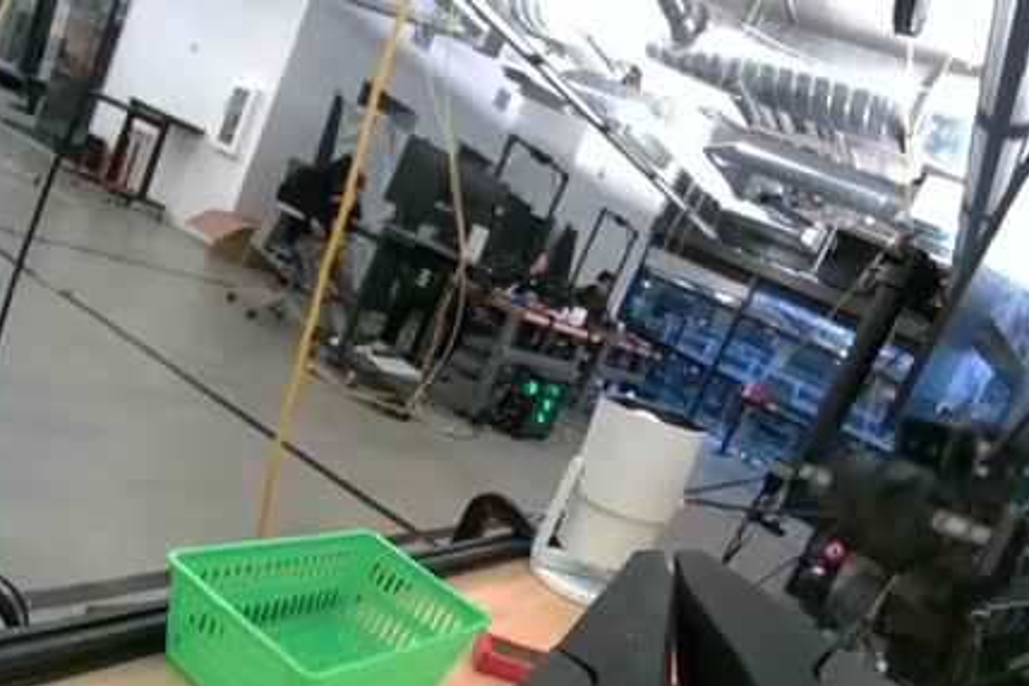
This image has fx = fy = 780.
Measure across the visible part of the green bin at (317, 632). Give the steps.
Real span ~ 16.8 cm
Edge pixels: (168, 650), (488, 620)
Span in the image = sqrt((488 - 168)**2 + (650 - 620)**2) = 321 px
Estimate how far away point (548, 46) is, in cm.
446.1
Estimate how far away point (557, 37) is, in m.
4.278
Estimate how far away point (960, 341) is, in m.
1.198
